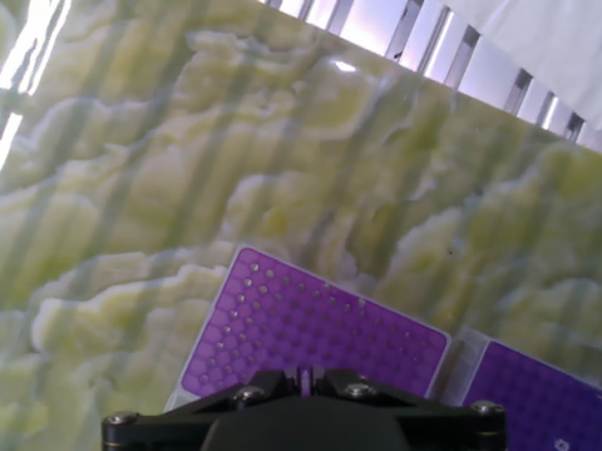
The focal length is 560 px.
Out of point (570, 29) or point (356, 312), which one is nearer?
point (356, 312)

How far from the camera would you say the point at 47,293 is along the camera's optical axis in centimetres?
33.9

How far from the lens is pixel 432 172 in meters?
0.343

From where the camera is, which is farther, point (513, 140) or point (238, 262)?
point (513, 140)

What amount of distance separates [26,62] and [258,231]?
170mm

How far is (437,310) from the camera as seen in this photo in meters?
0.341

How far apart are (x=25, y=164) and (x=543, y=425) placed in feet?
1.062

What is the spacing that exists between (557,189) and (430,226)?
0.265ft

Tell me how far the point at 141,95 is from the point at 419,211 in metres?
0.181

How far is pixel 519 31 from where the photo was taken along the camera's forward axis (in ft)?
1.131

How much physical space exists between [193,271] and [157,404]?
81mm

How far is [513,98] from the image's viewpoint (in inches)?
13.59

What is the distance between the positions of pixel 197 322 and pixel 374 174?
138 millimetres

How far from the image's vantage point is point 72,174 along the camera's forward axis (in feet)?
1.117

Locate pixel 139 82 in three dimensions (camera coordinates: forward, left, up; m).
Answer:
(0.342, 0.096, 0.086)

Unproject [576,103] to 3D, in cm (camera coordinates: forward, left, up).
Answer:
(34.5, -16.9, 7.5)

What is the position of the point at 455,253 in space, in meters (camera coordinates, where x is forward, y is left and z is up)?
(0.342, -0.094, -0.017)

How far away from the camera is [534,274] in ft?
1.122

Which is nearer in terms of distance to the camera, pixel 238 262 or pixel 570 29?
pixel 238 262

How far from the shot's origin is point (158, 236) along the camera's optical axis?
1.116 ft

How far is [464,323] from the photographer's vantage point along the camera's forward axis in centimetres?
34.1
